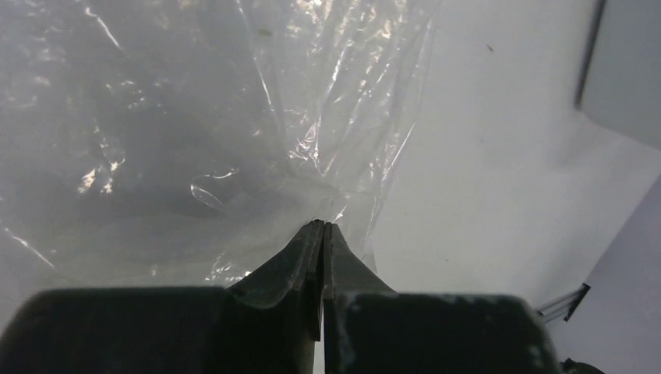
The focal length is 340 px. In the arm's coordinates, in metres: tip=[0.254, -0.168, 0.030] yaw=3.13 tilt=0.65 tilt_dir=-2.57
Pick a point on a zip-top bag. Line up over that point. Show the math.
Zip-top bag: pixel (195, 117)
Spot straight below the gripper: (300, 203)
Gap right in the image ≈ -0.040 m
Gap up in the image ≈ 0.052 m
Image right, in the arm's axes = (cos(yaw), sin(yaw)) = (cos(3.13), sin(3.13)) = (-1.000, 0.012)
Image up, in the arm's axes = (-sin(yaw), cos(yaw)) = (-0.012, -1.000)
Move = gap right * image right + gap up * image up = -0.040 * (-1.000, 0.012) + 0.052 * (-0.012, -1.000) = (0.039, -0.052) m
Target = tip + move = (0.254, -0.168) + (0.039, -0.052) = (0.293, -0.220) m
Length of the move = sqrt(0.039^2 + (-0.052)^2) = 0.065 m
Lined up before moving (within 0.02 m)? 0.065 >= 0.02, so no
